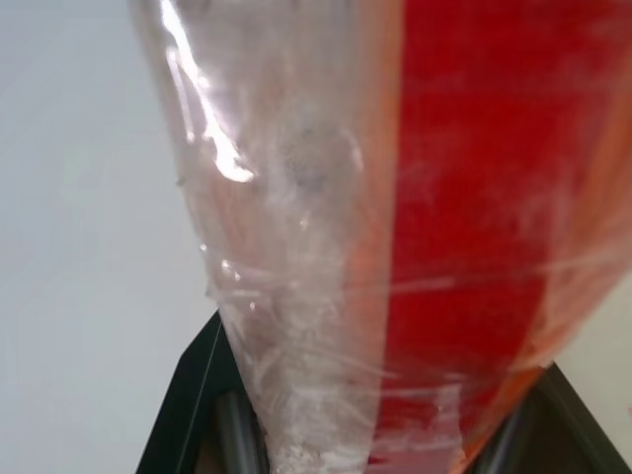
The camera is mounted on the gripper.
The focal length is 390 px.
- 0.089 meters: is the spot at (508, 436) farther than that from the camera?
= no
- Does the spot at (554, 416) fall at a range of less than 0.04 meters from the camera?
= no
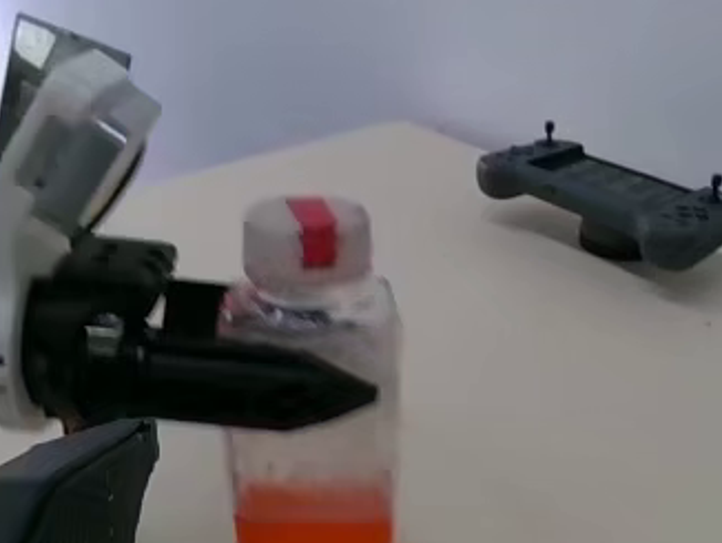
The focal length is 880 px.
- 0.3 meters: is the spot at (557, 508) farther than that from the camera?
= yes
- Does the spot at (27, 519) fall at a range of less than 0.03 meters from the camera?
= no
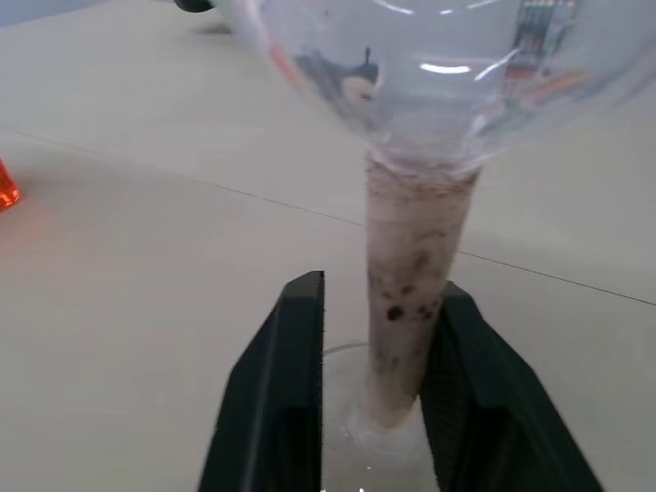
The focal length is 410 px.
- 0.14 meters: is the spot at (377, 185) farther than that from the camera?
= no
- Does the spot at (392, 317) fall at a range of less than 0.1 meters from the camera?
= yes
